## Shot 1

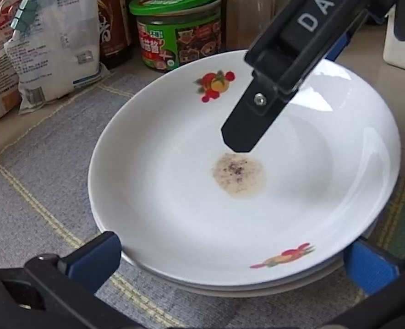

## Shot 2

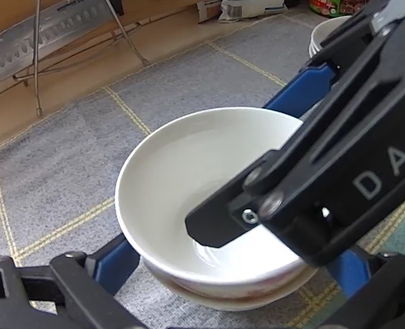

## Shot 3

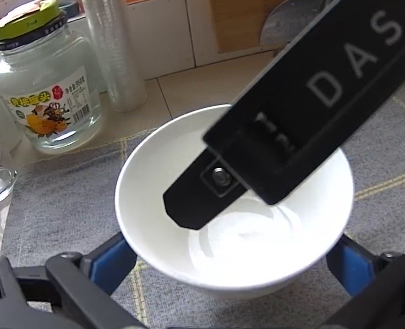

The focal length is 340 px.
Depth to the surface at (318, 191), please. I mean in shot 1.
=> ~6.5 inches.
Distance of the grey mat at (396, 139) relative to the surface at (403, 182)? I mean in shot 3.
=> ~2.2 inches.
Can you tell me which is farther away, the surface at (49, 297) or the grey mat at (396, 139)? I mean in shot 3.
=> The grey mat at (396, 139).
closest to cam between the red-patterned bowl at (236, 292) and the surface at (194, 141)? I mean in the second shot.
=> The red-patterned bowl at (236, 292).
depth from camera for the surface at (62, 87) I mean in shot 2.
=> ~15.3 inches.
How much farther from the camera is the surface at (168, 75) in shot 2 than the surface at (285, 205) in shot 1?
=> 8.4 inches.
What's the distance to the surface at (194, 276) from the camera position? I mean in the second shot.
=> ~4.5 inches.
